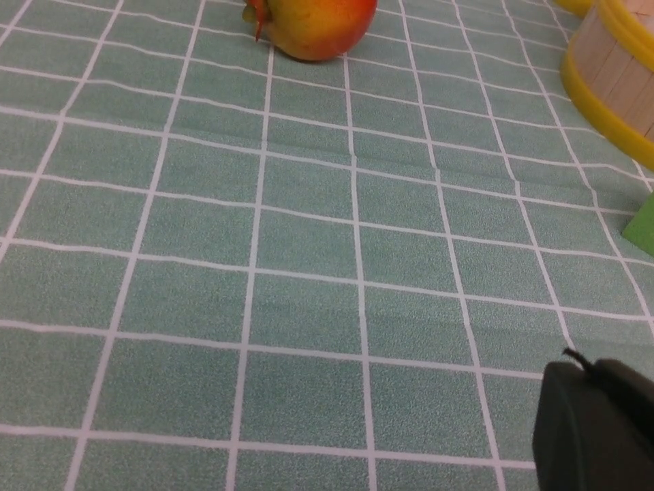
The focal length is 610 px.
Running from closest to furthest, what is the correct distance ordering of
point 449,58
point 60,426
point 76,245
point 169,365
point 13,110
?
point 60,426 < point 169,365 < point 76,245 < point 13,110 < point 449,58

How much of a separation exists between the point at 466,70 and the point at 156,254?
0.267m

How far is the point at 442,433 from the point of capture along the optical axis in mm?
227

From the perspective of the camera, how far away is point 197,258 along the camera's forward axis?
10.18 inches

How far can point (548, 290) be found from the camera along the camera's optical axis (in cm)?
29.3

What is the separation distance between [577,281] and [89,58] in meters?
0.280

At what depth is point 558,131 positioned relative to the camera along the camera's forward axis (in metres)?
0.397

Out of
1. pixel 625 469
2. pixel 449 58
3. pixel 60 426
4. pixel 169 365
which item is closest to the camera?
pixel 625 469

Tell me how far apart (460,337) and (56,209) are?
178mm

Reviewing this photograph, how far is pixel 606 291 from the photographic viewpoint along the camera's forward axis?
30.2 cm

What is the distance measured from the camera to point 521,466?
0.225 meters

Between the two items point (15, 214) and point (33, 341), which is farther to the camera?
point (15, 214)

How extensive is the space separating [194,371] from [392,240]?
0.116 meters

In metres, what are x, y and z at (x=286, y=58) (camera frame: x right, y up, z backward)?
(-0.025, 0.115, -0.383)

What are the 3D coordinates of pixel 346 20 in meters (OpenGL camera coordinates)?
(0.011, 0.130, -0.357)

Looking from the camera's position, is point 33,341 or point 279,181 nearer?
point 33,341

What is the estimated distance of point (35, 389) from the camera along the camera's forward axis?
20.5 cm

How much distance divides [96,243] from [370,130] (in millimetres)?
167

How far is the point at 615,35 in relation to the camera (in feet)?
1.280

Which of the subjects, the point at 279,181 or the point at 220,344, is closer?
the point at 220,344

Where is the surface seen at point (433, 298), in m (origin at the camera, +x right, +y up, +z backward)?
(0.048, -0.024, -0.273)

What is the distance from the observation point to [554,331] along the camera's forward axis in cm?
27.5

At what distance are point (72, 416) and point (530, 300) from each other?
7.81 inches
